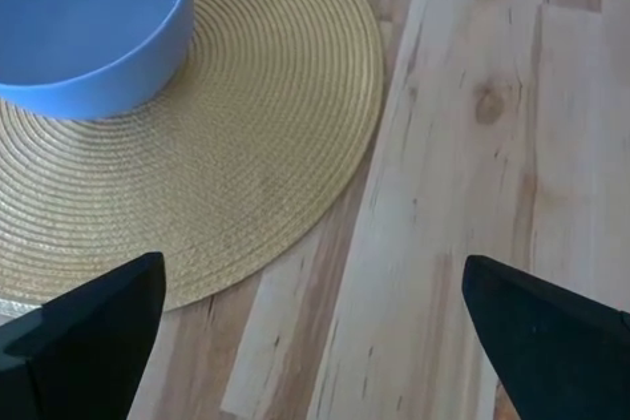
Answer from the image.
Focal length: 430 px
(1) For alignment with the bowl at (63, 32), how should the TCP move sideways and vertically in the tool frame?
Solution: 17 centimetres left; 7 centimetres up
(2) remaining gripper advance to the bowl at (63, 32)?
Solution: 23 centimetres
